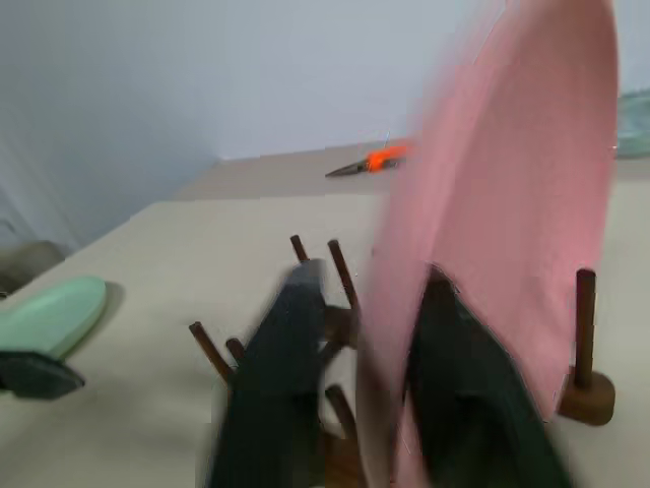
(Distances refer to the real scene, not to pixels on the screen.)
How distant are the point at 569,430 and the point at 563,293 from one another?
3.04 inches

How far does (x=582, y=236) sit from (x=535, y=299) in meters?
0.041

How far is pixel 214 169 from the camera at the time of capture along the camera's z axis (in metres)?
0.912

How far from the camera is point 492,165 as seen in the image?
0.465 ft

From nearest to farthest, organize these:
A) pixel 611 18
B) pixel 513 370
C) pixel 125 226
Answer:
1. pixel 513 370
2. pixel 611 18
3. pixel 125 226

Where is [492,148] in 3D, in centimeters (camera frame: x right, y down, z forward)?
(6.0, -3.3, 13.9)

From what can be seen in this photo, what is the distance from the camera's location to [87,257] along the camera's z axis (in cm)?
71.3

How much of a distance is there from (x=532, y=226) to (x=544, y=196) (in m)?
0.015

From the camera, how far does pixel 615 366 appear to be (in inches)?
8.88

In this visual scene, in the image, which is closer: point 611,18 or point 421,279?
point 421,279

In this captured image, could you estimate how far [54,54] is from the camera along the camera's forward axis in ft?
3.023

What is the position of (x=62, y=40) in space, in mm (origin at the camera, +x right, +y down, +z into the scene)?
(-574, -455, 884)

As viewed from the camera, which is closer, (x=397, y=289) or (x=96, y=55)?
(x=397, y=289)

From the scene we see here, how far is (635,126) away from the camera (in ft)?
1.352

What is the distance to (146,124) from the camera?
928mm

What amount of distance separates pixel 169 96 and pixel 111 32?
165 millimetres

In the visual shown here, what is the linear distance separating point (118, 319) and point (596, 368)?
47.4 cm

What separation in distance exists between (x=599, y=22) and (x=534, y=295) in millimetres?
111

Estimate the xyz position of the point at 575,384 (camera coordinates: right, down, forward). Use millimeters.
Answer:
(134, 74, 207)

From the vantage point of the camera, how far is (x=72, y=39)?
2.855ft

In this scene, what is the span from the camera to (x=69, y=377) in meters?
0.200

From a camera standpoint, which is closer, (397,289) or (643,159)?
(397,289)

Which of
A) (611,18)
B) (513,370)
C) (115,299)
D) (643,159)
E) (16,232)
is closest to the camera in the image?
(513,370)
